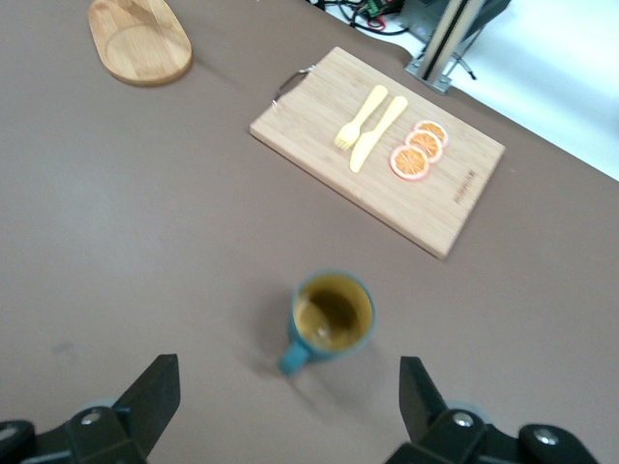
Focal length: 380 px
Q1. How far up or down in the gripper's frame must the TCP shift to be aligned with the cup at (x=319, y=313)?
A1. down 2.0 in

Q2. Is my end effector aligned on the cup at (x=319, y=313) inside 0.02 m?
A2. nope

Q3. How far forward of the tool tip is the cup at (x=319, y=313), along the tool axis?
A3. 10.4 in

